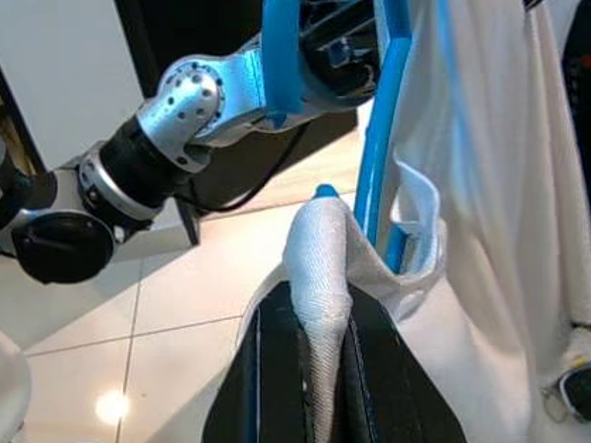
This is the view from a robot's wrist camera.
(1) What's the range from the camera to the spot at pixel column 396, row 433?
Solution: 0.068 meters
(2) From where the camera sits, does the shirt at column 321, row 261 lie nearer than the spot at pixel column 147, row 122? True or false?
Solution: true
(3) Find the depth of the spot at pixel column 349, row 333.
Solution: 0.081 meters
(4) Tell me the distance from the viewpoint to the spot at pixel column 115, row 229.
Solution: 0.395 meters
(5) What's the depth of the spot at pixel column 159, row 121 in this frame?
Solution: 0.363 meters
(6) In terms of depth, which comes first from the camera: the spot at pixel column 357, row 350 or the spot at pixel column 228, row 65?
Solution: the spot at pixel column 357, row 350
